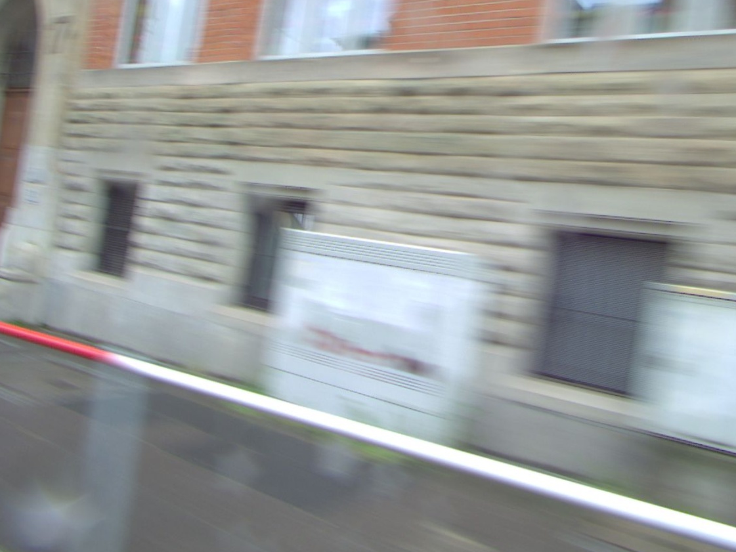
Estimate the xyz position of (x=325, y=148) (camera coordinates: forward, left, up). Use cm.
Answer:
(677, 42, 126)

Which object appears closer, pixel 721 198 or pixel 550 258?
pixel 721 198

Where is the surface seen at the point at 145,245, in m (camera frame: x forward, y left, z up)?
(8.46, 2.74, 0.36)

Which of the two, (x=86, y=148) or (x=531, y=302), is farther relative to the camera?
(x=86, y=148)

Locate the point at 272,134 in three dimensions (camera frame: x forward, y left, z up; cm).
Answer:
(729, 102, 149)

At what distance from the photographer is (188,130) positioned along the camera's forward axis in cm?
821

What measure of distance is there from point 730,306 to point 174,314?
605 centimetres

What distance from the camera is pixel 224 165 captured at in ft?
25.4

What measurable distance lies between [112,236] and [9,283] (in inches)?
58.4

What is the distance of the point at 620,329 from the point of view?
16.5 ft

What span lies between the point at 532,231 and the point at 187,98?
192 inches

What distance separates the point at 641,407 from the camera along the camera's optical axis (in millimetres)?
4732

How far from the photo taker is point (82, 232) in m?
9.40

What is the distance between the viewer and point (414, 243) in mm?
5957

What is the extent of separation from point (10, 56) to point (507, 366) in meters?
11.3

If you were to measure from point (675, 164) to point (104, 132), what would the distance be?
296 inches

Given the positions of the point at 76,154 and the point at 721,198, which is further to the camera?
the point at 76,154

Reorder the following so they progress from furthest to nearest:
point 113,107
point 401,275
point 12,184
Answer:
point 12,184, point 113,107, point 401,275

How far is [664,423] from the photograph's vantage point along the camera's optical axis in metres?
4.09

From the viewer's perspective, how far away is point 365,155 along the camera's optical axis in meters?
6.46

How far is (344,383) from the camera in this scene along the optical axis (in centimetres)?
557

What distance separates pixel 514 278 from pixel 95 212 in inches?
258

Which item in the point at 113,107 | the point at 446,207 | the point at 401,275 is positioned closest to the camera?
the point at 401,275
